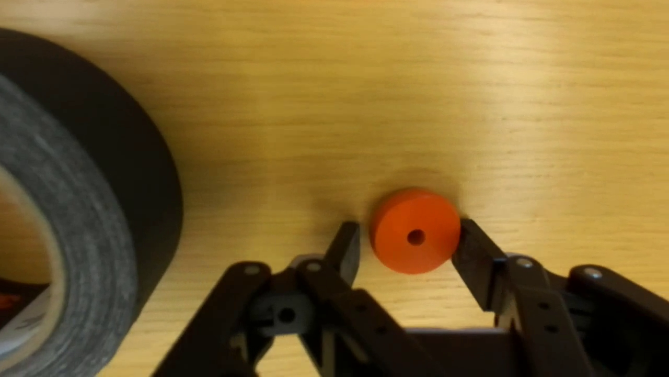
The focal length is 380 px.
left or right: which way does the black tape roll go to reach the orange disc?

right

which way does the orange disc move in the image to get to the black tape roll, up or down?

up

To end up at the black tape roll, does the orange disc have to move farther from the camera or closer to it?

closer

